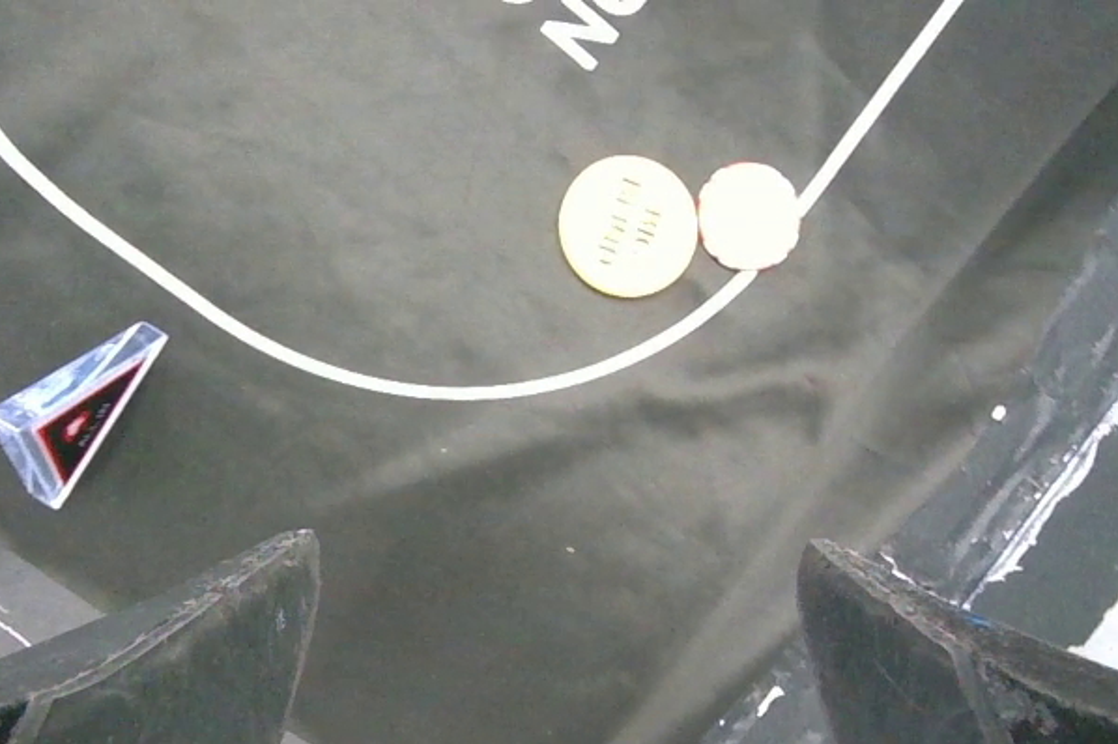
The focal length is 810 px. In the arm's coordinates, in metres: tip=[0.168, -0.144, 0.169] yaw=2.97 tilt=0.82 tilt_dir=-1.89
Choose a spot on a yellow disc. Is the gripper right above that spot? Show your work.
Yellow disc: pixel (629, 210)
Going straight down, the gripper lands at: (496, 475)
Gap right in the picture ≈ 0.048 m
Gap up in the picture ≈ 0.097 m
Picture right, in the arm's axes = (cos(yaw), sin(yaw)) = (cos(2.97), sin(2.97)) = (-0.985, 0.171)
Picture up, in the arm's axes = (-sin(yaw), cos(yaw)) = (-0.171, -0.985)
Move = gap right * picture right + gap up * picture up = 0.048 * (-0.985, 0.171) + 0.097 * (-0.171, -0.985) = (-0.064, -0.087) m
Goal = tip + move = (0.168, -0.144) + (-0.064, -0.087) = (0.104, -0.231) m
Length of the move = sqrt((-0.064)^2 + (-0.087)^2) = 0.108 m
Lined up (within 0.02 m)? 0.108 >= 0.02, so no
